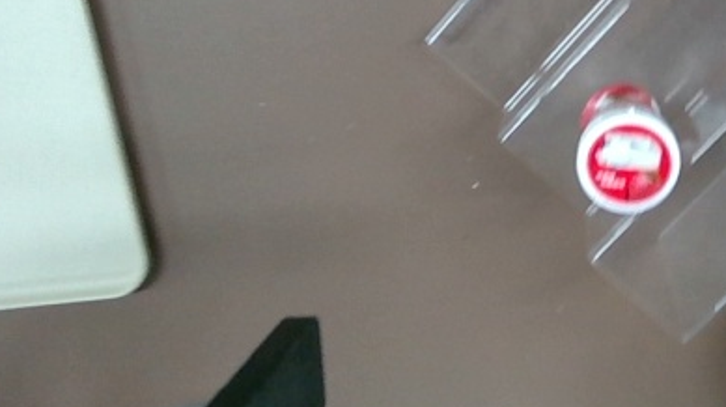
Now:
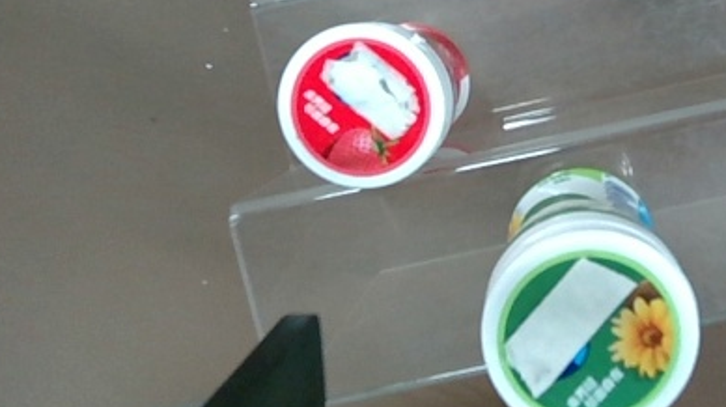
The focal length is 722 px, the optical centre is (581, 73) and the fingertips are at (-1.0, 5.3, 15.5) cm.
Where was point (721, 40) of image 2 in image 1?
out of view
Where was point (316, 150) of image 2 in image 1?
[620, 201]
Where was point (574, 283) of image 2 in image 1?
out of view
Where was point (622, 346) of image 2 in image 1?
out of view
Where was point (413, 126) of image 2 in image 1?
[662, 156]
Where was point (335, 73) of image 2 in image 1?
[605, 157]
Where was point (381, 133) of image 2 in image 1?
[648, 171]
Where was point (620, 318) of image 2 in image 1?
out of view
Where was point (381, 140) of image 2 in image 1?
[650, 174]
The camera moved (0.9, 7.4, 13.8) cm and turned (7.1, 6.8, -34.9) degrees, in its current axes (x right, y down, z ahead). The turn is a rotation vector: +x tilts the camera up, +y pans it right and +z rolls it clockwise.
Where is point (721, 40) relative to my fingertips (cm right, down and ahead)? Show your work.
Match in image 1: out of view, so can't triangulate
Estimated depth ≈ 38.1 cm
Right of the camera = (x − centre x) × depth / focal length = (721 − 581) × 38.1 / 722 = 7.4 cm
Down from the camera = (y − centre y) × depth / focal length = (40 − 73) × 38.1 / 722 = -1.7 cm
Offset = (right, down, depth) − fingertips = (7.4, -1.7, 38.1) − (-1.0, 5.3, 15.5) = (8.4, -7.0, 22.6) cm
Would the fingertips close on that exact spot? no
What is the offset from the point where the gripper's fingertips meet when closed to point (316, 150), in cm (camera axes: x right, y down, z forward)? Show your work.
Match in image 1: (620, 201)
Lens distortion: small
With the camera's turn undone = (620, 201) rotated by (-7.1, -6.8, 34.9) degrees = (429, 265)
Disparity in y = 265 − 150 = 115 px
Pixels from centre = 265 − 73 = 192 px
Depth = (focal length × move down − pixels from centre × move ahead) / disparity = (722 × 7.4 − 192 × 13.8) / 115 = (5342.8 − 2649.6) / 115 = 2693.2 / 115 = 23.4 cm
Right of the camera = (x − centre x) × depth / focal length = (316 − 581) × 23.4 / 722 = -8.6 cm
Down from the camera = (y − centre y) × depth / focal length = (150 − 73) × 23.4 / 722 = 2.5 cm
Offset = (right, down, depth) − fingertips = (-8.6, 2.5, 23.4) − (-1.0, 5.3, 15.5) = (-7.6, -2.8, 7.9) cm
Would the fingertips close on that exact spot? no
